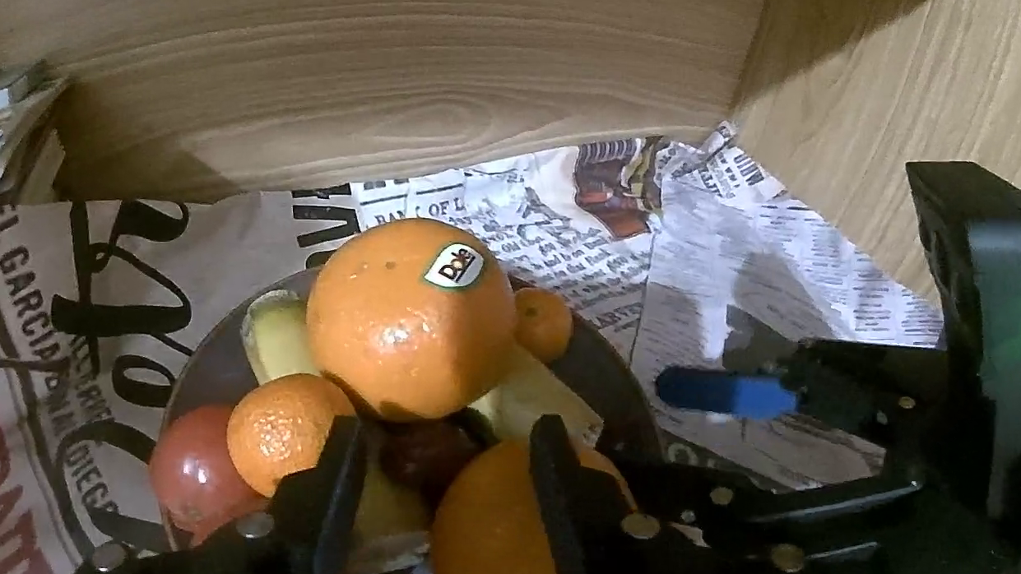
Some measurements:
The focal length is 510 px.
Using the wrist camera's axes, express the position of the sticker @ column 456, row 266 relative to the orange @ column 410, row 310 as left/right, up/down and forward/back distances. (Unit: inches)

0.5 inches right, 0.5 inches up, 0.2 inches forward

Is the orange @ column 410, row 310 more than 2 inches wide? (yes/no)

yes

